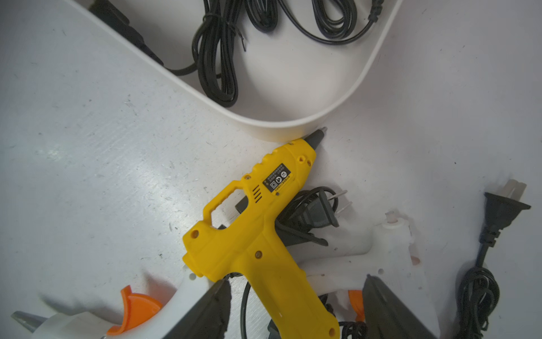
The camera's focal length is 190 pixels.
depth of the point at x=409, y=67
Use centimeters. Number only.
17.7
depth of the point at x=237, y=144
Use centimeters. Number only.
16.0
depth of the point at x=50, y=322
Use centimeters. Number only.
14.0
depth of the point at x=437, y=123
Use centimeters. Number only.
17.9
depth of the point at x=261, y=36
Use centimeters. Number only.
16.5
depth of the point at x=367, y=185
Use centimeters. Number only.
17.2
